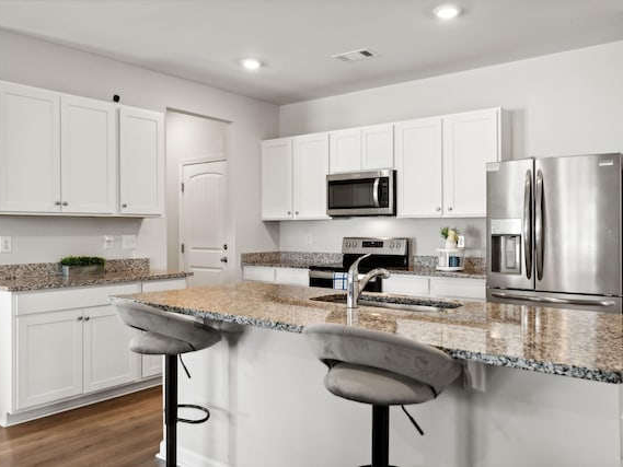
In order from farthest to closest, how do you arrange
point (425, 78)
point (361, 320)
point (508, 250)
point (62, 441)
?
1. point (425, 78)
2. point (508, 250)
3. point (62, 441)
4. point (361, 320)

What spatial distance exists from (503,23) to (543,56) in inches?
35.5

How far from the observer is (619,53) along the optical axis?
3961 millimetres

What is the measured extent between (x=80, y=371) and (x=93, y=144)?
161 cm

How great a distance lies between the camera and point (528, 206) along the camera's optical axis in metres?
3.64

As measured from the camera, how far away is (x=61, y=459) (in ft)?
9.45

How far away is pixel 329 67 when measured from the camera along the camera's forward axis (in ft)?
15.1

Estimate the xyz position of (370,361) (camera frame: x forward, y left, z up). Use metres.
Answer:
(1.58, -0.17, -0.38)

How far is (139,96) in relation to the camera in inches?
182

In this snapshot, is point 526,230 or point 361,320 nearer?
point 361,320

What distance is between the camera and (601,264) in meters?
3.39

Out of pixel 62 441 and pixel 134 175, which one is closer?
pixel 62 441

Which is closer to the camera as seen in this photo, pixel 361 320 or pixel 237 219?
pixel 361 320

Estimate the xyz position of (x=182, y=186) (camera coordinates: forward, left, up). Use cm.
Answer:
(623, 149, 54)

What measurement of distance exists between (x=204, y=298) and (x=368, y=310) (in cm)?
82

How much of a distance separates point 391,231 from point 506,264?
5.15ft

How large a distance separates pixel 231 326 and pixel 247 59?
2.63 meters

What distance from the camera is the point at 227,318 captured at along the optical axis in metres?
2.10

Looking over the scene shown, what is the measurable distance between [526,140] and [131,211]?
3.24 metres

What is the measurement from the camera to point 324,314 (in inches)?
83.9

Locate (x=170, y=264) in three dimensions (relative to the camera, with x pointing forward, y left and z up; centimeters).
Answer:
(622, 163, -35)

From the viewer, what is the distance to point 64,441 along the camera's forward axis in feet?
10.3

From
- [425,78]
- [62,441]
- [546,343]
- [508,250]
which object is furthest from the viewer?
[425,78]
